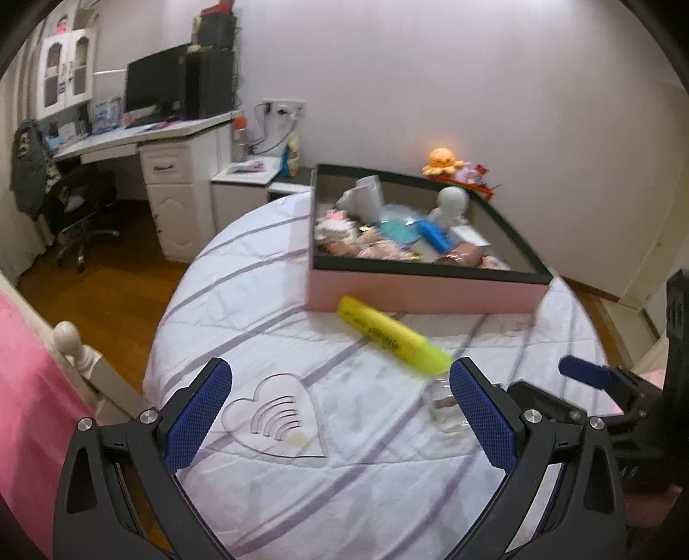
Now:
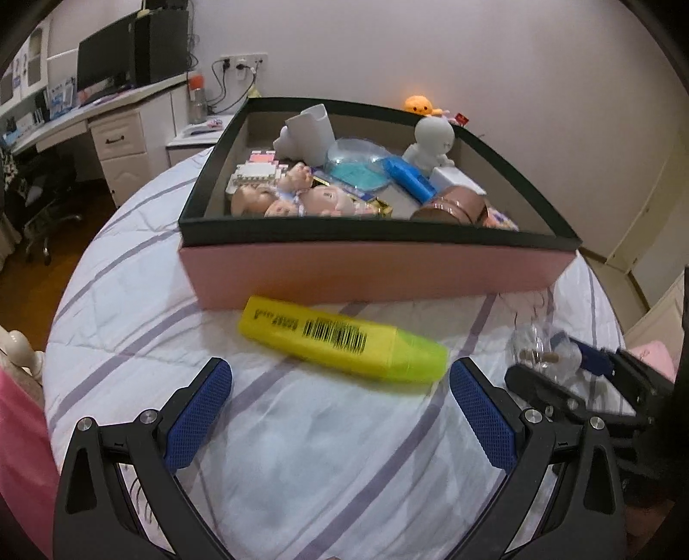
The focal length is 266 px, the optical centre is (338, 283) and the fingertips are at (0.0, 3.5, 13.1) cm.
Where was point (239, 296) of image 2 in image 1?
[334, 301]
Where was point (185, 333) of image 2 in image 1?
[299, 321]
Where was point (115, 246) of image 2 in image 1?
[225, 263]
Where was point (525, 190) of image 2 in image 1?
[517, 241]
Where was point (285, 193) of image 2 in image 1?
[363, 245]
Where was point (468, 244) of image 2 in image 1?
[473, 279]
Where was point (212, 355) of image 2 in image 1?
[317, 335]
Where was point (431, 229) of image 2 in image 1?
[448, 269]
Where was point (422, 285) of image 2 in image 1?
[439, 303]
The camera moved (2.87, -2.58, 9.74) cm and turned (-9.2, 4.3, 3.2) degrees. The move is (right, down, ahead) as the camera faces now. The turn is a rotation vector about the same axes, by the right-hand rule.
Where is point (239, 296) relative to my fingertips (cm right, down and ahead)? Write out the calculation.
Match in image 1: (334, 301)
Lens distortion: small
With the camera's turn undone = (334, 301) rotated by (9.2, -4.3, -3.2) degrees = (314, 259)
Shift in x = 314 − 239 = 75 px
Pixels from centre = 314 − 338 = -24 px
Depth = (focal length × move right − pixels from centre × move ahead) / shift = (266 × 2.87 − (-24) × 9.74) / 75 = (763.42 − (-233.76)) / 75 = 997.18 / 75 = 13.3 cm
Right of the camera ≈ -5.2 cm
Down from the camera ≈ 0.7 cm
Offset = (right, down, depth) − fingertips = (-5.2, 0.7, 13.3) − (0.0, 3.5, 13.1) = (-5.2, -2.8, 0.2) cm
Between the fingers? no
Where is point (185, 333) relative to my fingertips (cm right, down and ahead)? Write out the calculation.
Match in image 1: (299, 321)
Lens distortion: too large to triangulate
Estimated depth ≈ 11.6 cm
Right of the camera ≈ -7.7 cm
Down from the camera ≈ 2.5 cm
Offset = (right, down, depth) − fingertips = (-7.7, 2.5, 11.6) − (0.0, 3.5, 13.1) = (-7.7, -1.0, -1.5) cm
Between the fingers? no
